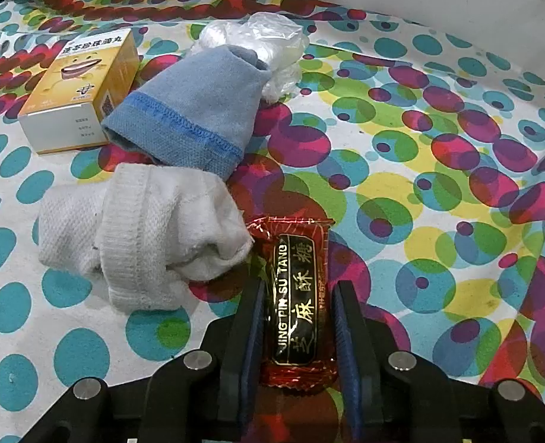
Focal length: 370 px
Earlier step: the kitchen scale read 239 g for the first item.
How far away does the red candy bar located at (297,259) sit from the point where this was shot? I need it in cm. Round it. About 11 centimetres.
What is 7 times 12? 84
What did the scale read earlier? 239 g
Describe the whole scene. A surface is covered with a white cloth printed with teal, maroon and yellow-green dots. A small shiny packet with red ends and a dark, gold-marked middle lies between two black gripper fingers. To the left are a white cloth, a blue-grey cloth, a yellowish box and another whitish crumpled item.
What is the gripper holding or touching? Its fingers are on either side of a small red and dark wrapped packet, though it isn't clear whether they are touching it.
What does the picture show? A black gripper reaches toward a small red and dark wrapped item on a colorful dotted cloth, with crumpled cloths and a small box nearby.
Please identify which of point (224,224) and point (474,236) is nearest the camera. Point (224,224).
